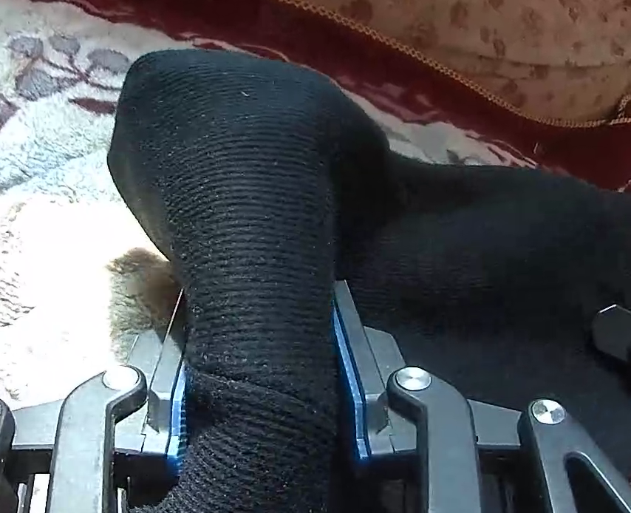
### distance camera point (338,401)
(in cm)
9.4 cm

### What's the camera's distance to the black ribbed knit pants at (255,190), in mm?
92 mm

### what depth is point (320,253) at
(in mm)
96 mm

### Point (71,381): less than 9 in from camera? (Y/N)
Y

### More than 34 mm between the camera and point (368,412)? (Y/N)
Y

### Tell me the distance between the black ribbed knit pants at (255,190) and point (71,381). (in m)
0.094 m

